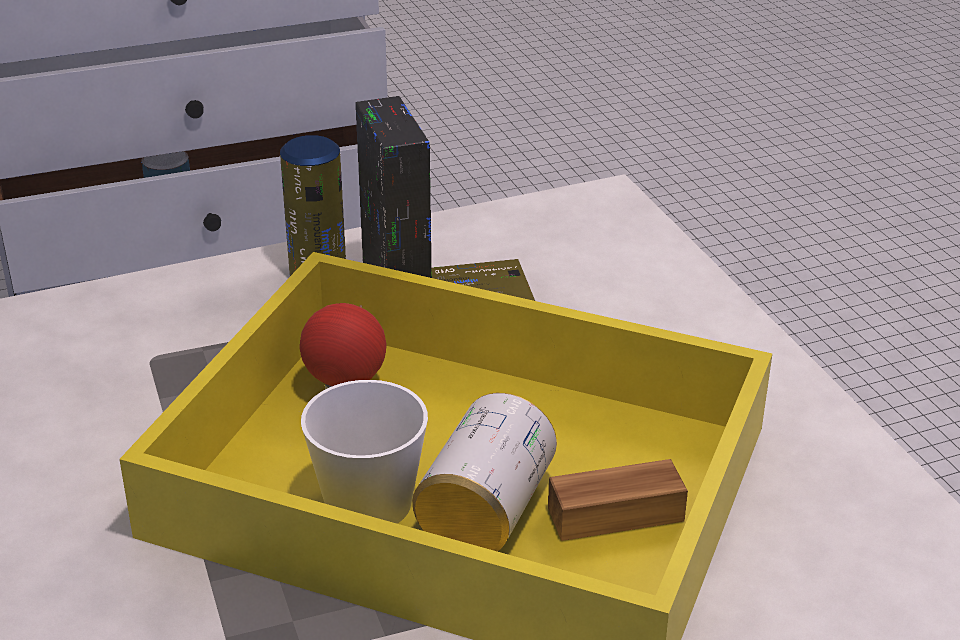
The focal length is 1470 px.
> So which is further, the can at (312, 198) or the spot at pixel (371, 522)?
can at (312, 198)
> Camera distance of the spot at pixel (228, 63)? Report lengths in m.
2.20
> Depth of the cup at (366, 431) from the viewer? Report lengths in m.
1.11
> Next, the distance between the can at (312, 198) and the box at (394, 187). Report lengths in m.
0.12
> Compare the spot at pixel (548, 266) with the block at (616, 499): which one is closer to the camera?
block at (616, 499)
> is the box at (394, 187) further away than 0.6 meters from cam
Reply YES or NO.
YES
